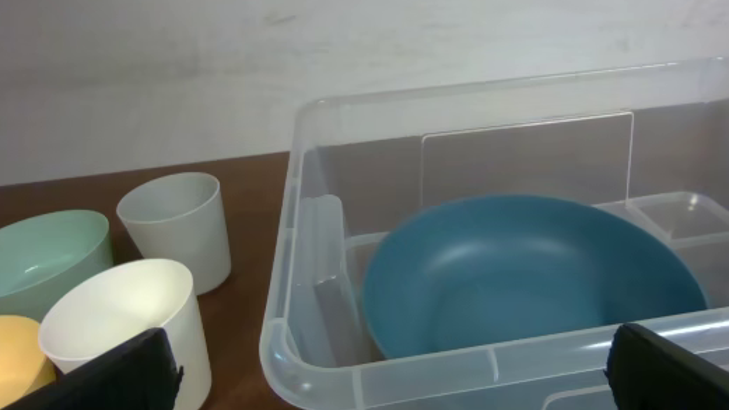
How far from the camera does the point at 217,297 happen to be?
390mm

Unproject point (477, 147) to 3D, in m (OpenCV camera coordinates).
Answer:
(0.098, -0.050, 0.387)

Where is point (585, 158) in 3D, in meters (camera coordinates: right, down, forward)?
(0.202, -0.042, 0.399)

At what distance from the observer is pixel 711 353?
0.162 meters

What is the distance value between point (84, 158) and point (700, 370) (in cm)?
71.5

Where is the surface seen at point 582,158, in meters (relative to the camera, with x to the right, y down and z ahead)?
(0.199, -0.042, 0.399)

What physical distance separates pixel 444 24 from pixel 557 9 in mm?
149

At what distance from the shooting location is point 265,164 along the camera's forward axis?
60.8 centimetres

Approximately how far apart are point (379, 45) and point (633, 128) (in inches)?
12.57

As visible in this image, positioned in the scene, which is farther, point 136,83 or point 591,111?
point 136,83

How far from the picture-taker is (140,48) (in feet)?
1.858

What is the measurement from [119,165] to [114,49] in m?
0.157

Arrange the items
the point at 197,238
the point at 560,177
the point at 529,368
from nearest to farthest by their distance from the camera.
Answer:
1. the point at 529,368
2. the point at 197,238
3. the point at 560,177

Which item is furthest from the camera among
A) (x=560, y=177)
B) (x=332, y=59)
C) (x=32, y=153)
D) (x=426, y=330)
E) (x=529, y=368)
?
(x=32, y=153)

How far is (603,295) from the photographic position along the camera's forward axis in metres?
0.303

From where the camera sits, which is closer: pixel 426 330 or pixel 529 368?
pixel 529 368

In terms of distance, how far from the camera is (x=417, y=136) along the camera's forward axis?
378 mm

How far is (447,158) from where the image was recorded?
0.390m

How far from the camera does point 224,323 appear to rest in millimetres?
362

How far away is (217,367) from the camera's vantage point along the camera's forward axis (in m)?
0.325

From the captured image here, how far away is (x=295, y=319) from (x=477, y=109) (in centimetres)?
25.6

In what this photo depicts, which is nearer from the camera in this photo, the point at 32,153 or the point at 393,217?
the point at 393,217

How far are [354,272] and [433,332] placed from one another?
0.326ft
